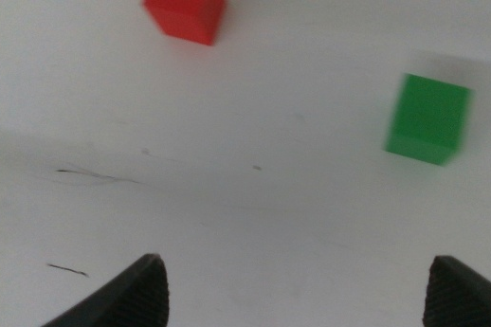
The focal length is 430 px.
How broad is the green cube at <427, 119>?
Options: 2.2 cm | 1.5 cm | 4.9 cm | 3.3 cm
4.9 cm

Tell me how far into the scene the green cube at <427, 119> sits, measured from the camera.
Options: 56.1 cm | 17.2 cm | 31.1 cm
31.1 cm

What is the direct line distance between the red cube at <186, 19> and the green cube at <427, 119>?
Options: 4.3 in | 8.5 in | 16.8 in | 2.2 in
8.5 in

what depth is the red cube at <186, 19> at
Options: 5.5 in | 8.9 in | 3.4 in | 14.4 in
14.4 in

